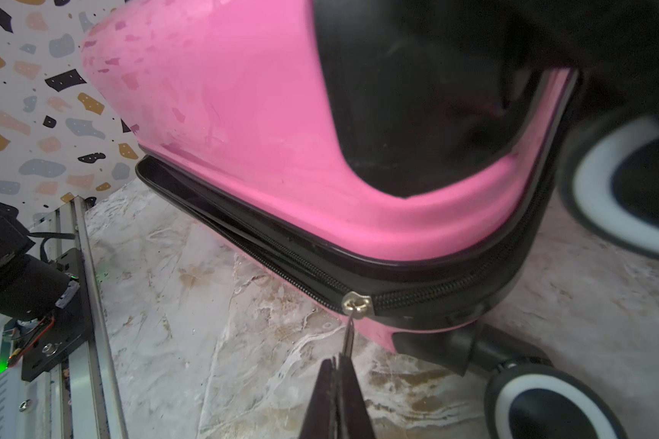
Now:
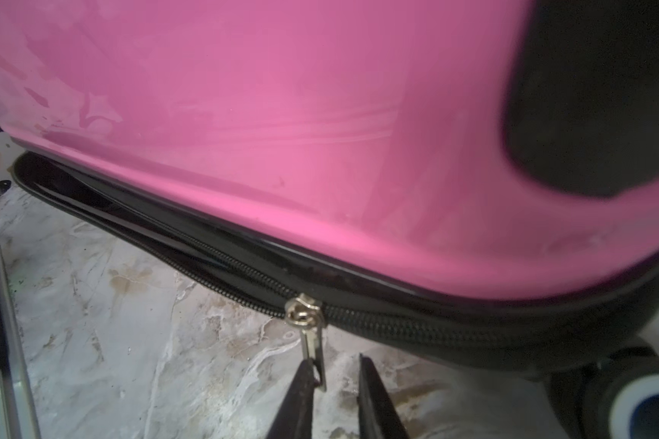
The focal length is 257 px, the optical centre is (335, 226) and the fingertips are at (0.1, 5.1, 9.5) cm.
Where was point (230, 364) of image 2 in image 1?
[277, 346]
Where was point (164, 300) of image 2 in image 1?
[224, 294]
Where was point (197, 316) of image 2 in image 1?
[250, 307]
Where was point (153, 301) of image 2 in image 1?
[214, 294]
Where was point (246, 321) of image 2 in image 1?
[291, 313]
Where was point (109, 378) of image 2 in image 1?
[177, 352]
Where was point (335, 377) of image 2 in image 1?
[365, 360]
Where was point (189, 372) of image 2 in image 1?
[243, 350]
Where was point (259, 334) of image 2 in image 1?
[302, 323]
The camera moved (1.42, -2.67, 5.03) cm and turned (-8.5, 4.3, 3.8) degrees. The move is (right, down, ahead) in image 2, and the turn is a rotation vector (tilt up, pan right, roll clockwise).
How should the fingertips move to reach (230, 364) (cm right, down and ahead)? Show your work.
Same point in image 1: (277, 346)
Lens distortion: small
With the camera's turn undone = (277, 346) rotated by (8.5, -4.3, -3.8) degrees = (267, 308)
Parallax in y = 308 − 364 = -56 px
Pixels from centre = 308 − 226 = 82 px
Depth = (focal length × move down − pixels from centre × move ahead) / parallax = (257 × (-2.67) − 82 × 5.03) / (-56) = (-686.19 − 412.46) / (-56) = -1098.65 / (-56) = 19.6 cm
Right of the camera ≈ -8.0 cm
Down from the camera ≈ 9.9 cm
From the fingertips = (right, down, depth) − fingertips = (-8.0, 9.9, 19.6) − (0.1, 5.1, 9.5) = (-8.1, 4.8, 10.1) cm
Between the fingers? no
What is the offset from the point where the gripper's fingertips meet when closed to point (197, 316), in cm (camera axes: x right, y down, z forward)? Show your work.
Same point in image 1: (250, 307)
Lens distortion: small
With the camera's turn undone = (250, 307) rotated by (8.5, -4.3, -3.8) degrees = (236, 274)
Parallax in y = 274 − 316 = -42 px
Pixels from centre = 274 − 226 = 48 px
Depth = (focal length × move down − pixels from centre × move ahead) / parallax = (257 × (-2.67) − 48 × 5.03) / (-42) = (-686.19 − 241.44) / (-42) = -927.63 / (-42) = 22.1 cm
Right of the camera ≈ -11.9 cm
Down from the camera ≈ 7.3 cm
From the fingertips = (right, down, depth) − fingertips = (-11.9, 7.3, 22.1) − (0.1, 5.1, 9.5) = (-12.0, 2.2, 12.6) cm
Between the fingers? no
